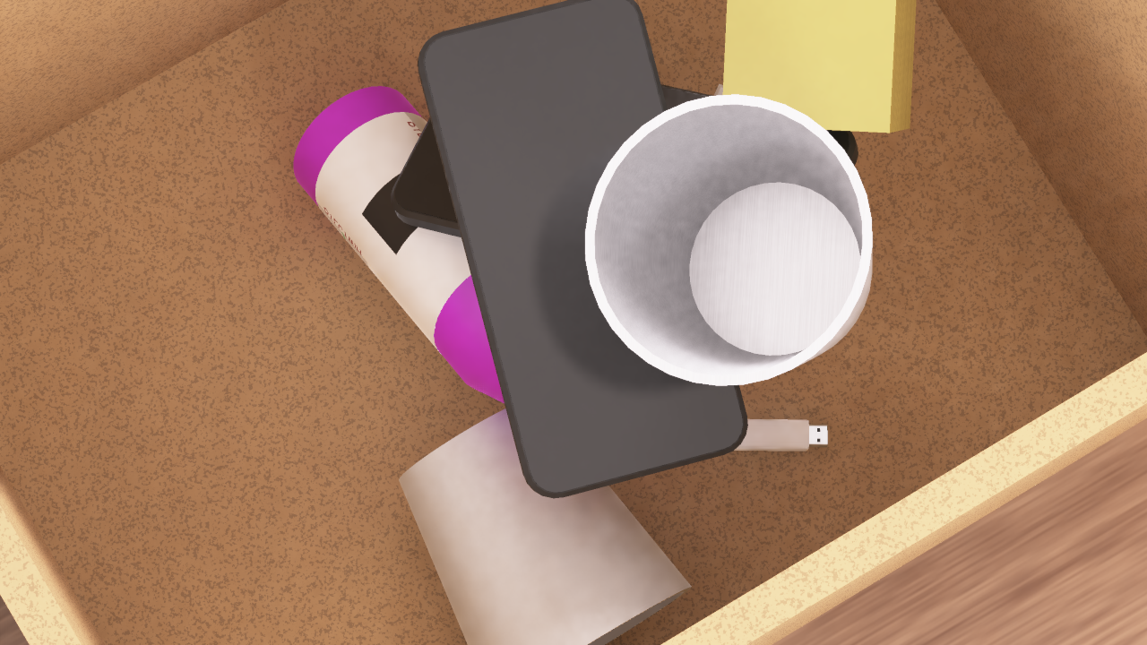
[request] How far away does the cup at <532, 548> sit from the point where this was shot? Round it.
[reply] 1.2 meters
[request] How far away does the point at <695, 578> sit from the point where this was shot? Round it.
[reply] 1.3 meters
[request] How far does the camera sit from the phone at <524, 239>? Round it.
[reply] 1.2 meters
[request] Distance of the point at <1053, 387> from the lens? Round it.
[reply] 1.3 meters
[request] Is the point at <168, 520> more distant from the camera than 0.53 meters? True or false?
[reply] true
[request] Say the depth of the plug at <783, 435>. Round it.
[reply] 1.3 meters
